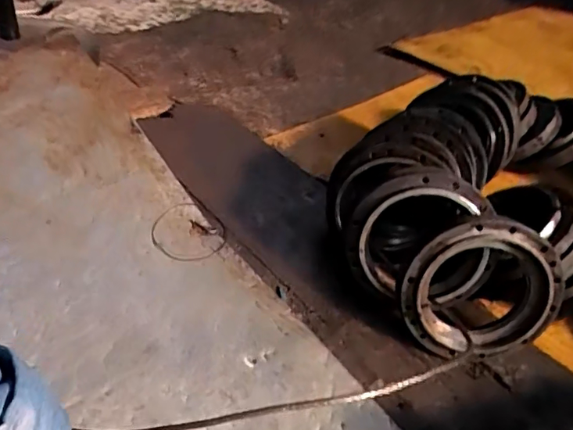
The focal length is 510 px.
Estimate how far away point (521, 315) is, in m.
0.65
